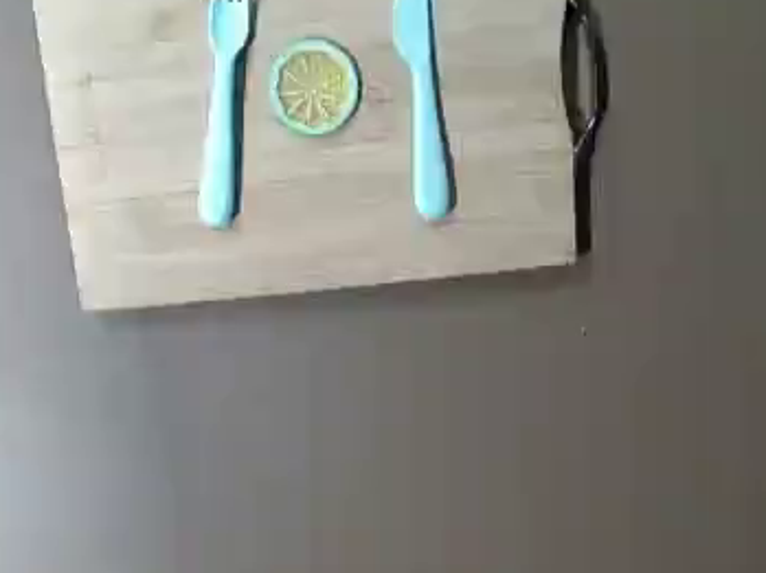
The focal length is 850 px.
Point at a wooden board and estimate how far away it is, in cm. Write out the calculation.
Location: (328, 218)
Opposite edges: (52, 125), (558, 62)
Size in the image = √((558 - 52)² + (125 - 62)²) = 510 px
True size ≈ 32.7 cm
Depth = focal length × true size / size in the image = 850 × 32.7 / 510 = 54.5 cm
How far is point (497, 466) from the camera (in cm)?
59.6
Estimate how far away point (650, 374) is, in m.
0.573
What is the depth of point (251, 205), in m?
0.559
